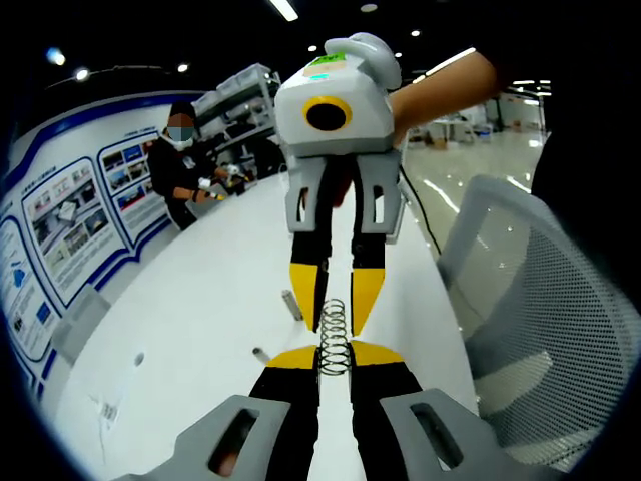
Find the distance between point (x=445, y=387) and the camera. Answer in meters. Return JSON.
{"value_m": 0.164}
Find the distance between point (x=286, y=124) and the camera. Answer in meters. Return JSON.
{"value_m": 0.114}
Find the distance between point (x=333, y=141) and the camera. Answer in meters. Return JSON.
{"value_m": 0.127}
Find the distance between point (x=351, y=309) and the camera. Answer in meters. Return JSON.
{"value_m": 0.135}
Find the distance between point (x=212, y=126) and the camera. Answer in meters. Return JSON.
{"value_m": 2.482}
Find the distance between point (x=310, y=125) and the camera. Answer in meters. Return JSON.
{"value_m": 0.110}
